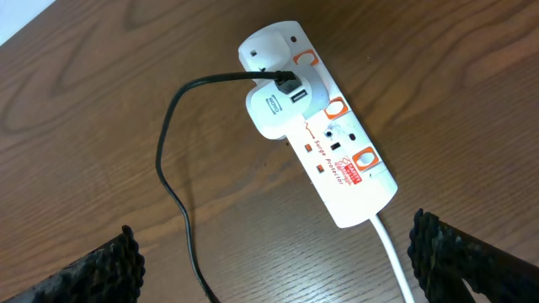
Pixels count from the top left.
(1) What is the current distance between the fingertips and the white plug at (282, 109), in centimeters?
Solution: Approx. 15.0 centimeters.
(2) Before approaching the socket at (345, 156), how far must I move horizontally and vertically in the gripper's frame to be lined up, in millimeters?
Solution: 70 millimeters to the right and 36 millimeters down.
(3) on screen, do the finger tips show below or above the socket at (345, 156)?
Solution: Below.
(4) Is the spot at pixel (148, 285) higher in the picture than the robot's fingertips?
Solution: No.
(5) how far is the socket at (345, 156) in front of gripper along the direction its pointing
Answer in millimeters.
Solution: Approx. 152 millimeters.
